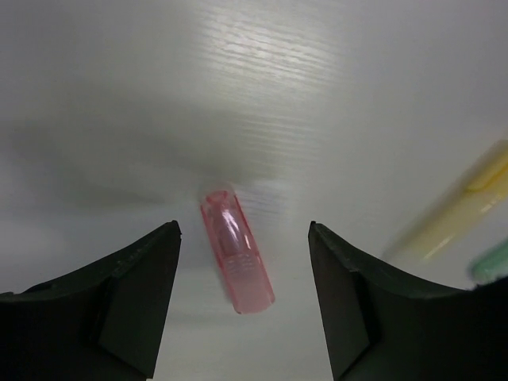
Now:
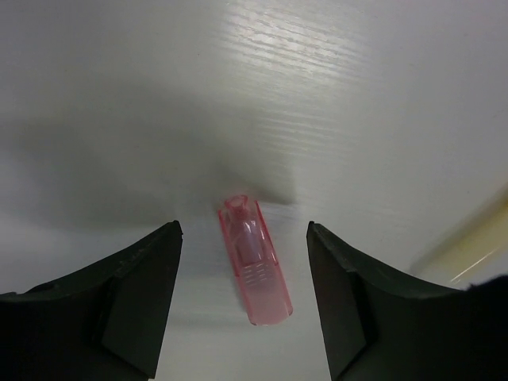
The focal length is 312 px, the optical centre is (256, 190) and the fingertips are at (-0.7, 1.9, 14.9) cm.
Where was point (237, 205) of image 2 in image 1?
[218, 200]
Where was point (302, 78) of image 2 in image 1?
[271, 83]
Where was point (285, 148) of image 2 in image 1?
[259, 146]
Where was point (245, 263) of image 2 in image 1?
[228, 255]
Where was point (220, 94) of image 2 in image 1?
[197, 98]
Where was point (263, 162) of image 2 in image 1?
[239, 159]
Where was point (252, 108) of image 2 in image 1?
[228, 110]
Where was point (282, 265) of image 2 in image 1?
[262, 255]
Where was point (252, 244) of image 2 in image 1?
[233, 236]
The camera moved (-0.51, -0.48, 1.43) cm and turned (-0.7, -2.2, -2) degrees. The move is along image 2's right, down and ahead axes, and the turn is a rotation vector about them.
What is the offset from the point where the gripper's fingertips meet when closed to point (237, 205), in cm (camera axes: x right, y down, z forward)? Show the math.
Same point in image 1: (218, 200)
Lens distortion: small
Without the rotation = (218, 200) rotated by (0.7, 2.2, 2) degrees = (230, 195)
Parallax in y = 195 - 205 = -10 px
Pixels from centre = 195 - 190 = 5 px
Depth = (focal length * move down - pixels from centre * move ahead) / parallax = (312 * (-0.48) - 5 * 1.43) / (-10) = (-149.76 - 7.15) / (-10) = -156.91 / (-10) = 15.7 cm
Right of the camera = (x - centre x) * depth / focal length = (237 - 256) * 15.7 / 312 = -1.0 cm
Down from the camera = (y - centre y) * depth / focal length = (205 - 190) * 15.7 / 312 = 0.8 cm
From the fingertips = (right, down, depth) - fingertips = (-1.0, 0.8, 15.7) - (-0.7, 1.9, 14.9) = (-0.3, -1.1, 0.8) cm
If I closed now, would that point be between the fingertips? maybe
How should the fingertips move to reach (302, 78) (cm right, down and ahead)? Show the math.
Same point in image 1: (271, 83)
Lens distortion: small
Without the rotation = (271, 83) rotated by (0.7, 2.2, 2) degrees = (287, 79)
Parallax in x = 287 - 302 = -15 px
Pixels from centre = 287 - 256 = 31 px
Depth = (focal length * move right - pixels from centre * move ahead) / parallax = (312 * (-0.51) - 31 * 1.43) / (-15) = (-159.12 - 44.33) / (-15) = -203.45 / (-15) = 13.6 cm
Right of the camera = (x - centre x) * depth / focal length = (302 - 256) * 13.6 / 312 = 2.0 cm
Down from the camera = (y - centre y) * depth / focal length = (78 - 190) * 13.6 / 312 = -4.9 cm
From the fingertips = (right, down, depth) - fingertips = (2.0, -4.9, 13.6) - (-0.7, 1.9, 14.9) = (2.7, -6.8, -1.3) cm
If I closed now, would that point be between the fingertips? no
